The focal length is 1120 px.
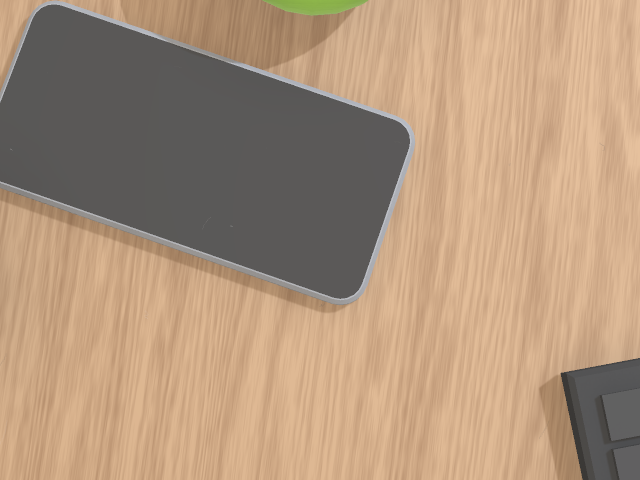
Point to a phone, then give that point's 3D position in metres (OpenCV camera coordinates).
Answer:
(200, 152), at (-0.044, -0.032, 0.410)

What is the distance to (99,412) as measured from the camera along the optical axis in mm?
408

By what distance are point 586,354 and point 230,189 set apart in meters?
0.14

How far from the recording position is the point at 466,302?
413 millimetres

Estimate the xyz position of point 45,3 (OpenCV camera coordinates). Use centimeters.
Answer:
(-10.2, -8.8, 41.6)

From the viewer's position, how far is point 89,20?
0.41m

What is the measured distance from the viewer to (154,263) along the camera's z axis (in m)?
0.41

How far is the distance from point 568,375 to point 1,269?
20.9 cm

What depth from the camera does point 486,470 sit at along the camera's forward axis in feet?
1.33

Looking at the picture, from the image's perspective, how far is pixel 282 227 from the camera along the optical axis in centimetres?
40.7

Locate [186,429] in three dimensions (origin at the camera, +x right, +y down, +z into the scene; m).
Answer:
(-0.048, 0.069, 0.408)

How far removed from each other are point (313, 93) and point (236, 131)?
0.03 metres

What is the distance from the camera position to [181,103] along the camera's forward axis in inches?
16.20

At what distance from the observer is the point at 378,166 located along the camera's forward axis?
0.41 m

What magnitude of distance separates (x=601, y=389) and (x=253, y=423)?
12.5cm
